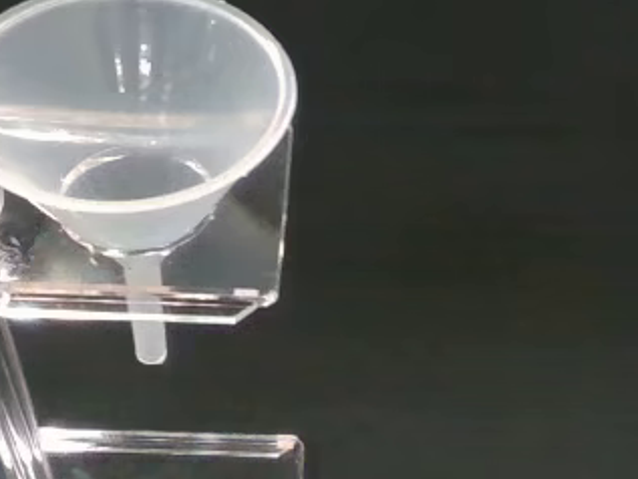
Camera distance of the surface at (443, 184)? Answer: 62.5 cm
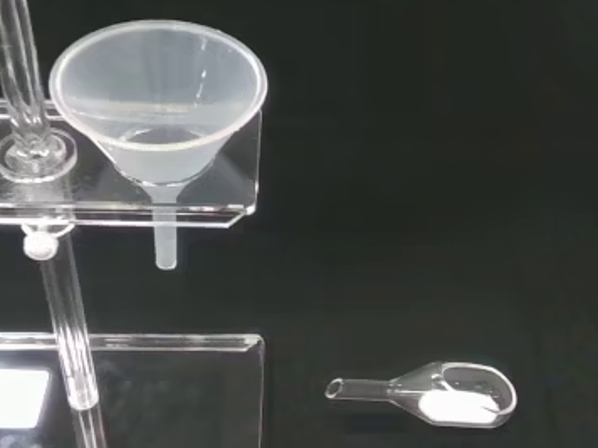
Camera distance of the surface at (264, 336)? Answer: 62.0 cm
